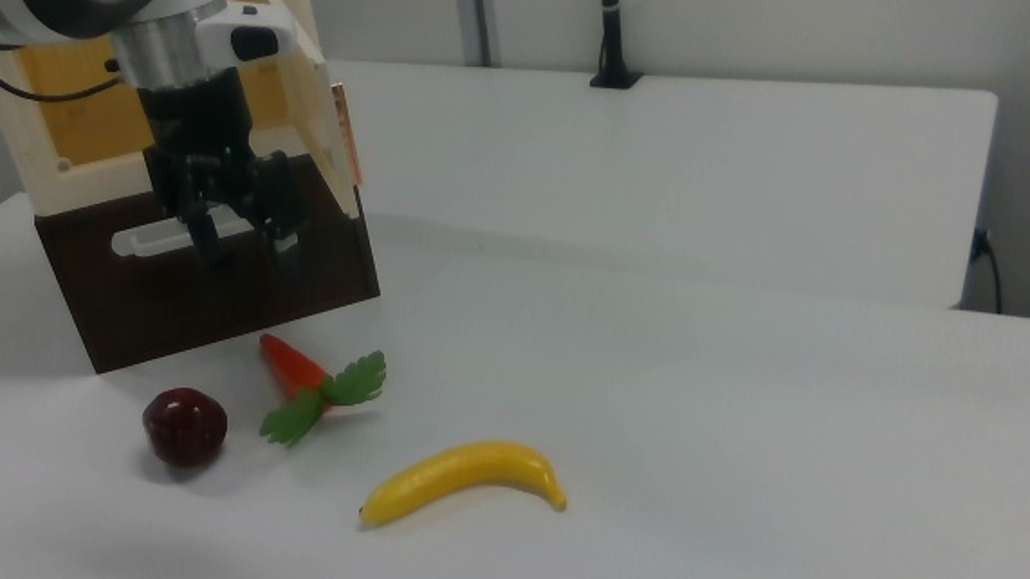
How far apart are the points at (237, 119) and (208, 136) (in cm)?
2.6
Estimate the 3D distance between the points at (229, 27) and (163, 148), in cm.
10.9
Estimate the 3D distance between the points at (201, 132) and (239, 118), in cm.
3.2
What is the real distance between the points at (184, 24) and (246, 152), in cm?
10.8
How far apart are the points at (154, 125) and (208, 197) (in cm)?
7.5
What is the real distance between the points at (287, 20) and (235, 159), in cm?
11.0
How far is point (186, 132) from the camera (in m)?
0.803
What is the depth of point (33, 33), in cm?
68.8
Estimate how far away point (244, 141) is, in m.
0.827
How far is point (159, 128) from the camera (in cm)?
81.0
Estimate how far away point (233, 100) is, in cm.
81.4
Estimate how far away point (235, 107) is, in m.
0.816
